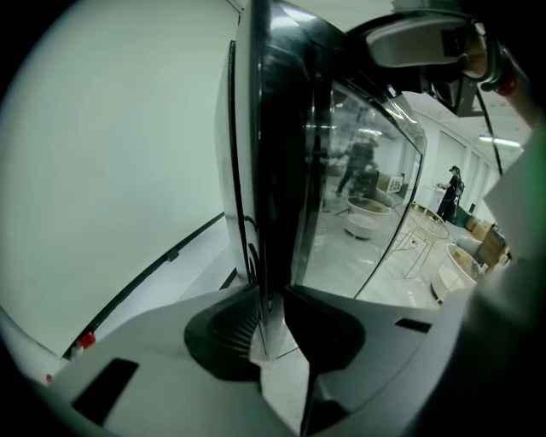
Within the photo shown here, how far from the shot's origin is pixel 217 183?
3.075 feet

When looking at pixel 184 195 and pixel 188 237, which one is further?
pixel 188 237

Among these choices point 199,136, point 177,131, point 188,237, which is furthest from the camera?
point 188,237

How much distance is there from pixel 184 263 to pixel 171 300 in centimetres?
24.4

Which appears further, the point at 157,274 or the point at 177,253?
the point at 177,253

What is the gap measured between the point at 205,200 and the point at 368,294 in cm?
132.8

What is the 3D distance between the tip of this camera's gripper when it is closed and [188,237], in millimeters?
925

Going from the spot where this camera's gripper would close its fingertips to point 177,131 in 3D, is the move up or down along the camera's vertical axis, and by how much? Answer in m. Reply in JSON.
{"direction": "up", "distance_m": 0.532}

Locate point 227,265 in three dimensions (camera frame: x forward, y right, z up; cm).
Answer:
(75.8, -27.8, -29.0)

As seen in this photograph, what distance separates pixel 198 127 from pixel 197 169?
0.269 metres

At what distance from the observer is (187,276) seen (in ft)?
2.026

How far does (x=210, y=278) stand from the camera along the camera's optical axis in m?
0.692

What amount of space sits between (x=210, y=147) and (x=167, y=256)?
0.777 meters

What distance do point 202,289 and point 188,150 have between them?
32.58 inches

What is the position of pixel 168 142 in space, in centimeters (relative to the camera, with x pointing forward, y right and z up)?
(50.3, -53.5, 39.7)

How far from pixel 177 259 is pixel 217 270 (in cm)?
27.5

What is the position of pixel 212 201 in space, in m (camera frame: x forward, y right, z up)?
(0.935, -0.453, 0.136)

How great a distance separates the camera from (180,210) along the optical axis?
0.676 metres

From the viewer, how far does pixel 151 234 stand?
1.704 ft

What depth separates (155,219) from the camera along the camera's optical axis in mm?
534

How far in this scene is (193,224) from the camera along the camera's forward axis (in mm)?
789

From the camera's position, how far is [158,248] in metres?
0.562

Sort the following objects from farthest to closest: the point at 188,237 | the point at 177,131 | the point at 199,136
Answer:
the point at 188,237 > the point at 199,136 > the point at 177,131

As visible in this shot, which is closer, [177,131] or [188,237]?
[177,131]

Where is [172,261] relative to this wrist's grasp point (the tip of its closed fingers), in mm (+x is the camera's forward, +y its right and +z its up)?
(567, -632, -212)

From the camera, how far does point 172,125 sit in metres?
0.487
